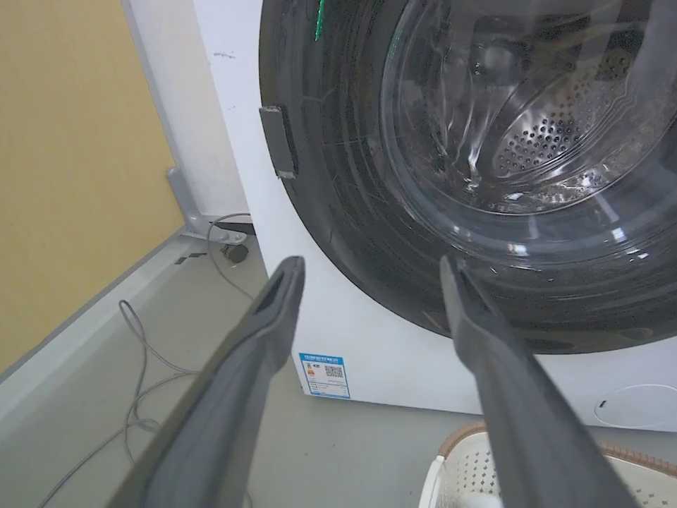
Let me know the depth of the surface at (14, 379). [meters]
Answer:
0.709m
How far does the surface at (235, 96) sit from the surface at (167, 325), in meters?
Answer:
0.681m
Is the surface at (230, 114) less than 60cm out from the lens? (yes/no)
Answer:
yes
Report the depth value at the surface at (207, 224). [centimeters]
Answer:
107.2cm
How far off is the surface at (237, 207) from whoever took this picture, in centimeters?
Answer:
107.8cm
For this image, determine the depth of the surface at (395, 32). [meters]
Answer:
0.269m
